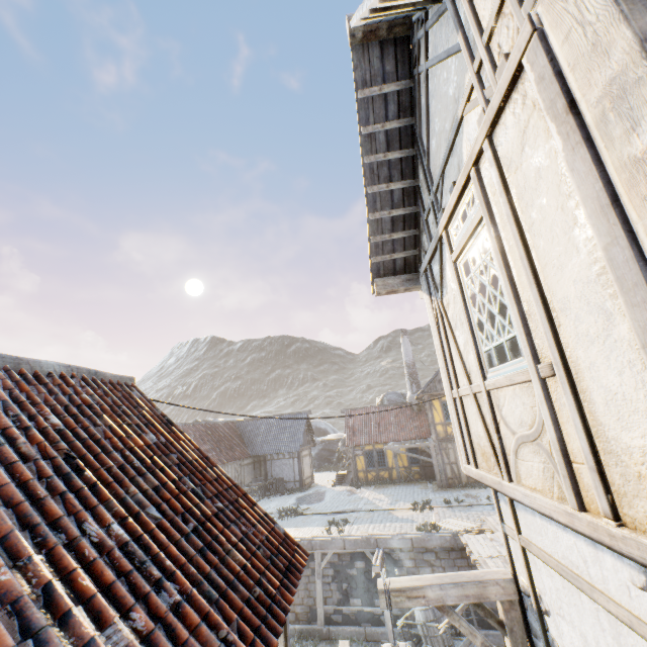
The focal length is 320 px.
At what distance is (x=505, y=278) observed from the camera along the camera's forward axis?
2.57 m

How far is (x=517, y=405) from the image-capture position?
2748mm

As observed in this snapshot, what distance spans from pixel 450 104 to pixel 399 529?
16010 mm

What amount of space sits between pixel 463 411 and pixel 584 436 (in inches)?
86.6

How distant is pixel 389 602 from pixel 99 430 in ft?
13.0

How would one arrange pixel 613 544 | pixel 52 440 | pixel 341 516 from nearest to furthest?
pixel 613 544 < pixel 52 440 < pixel 341 516

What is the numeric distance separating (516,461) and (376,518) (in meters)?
16.1

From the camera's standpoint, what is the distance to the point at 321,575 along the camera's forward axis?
1379 centimetres

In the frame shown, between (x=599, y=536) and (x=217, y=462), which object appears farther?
(x=217, y=462)

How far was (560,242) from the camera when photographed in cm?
196

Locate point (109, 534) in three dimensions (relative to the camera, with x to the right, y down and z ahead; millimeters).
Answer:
(-1832, 1806, 2771)

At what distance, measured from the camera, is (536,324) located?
2.31 metres

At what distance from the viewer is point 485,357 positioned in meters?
3.24

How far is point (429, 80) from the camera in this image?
4062mm

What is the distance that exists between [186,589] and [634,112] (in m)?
4.30

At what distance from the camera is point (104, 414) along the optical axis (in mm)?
4297

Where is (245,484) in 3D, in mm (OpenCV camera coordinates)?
(-6161, 12679, 25438)

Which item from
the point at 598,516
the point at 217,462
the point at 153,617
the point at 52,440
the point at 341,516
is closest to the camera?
the point at 598,516

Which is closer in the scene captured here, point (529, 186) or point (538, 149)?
point (538, 149)

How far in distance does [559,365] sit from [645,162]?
1.18 meters

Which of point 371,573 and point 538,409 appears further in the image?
point 371,573

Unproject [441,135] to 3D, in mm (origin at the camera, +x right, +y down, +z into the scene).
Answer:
(1426, -2270, 3916)

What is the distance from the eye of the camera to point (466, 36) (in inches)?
117
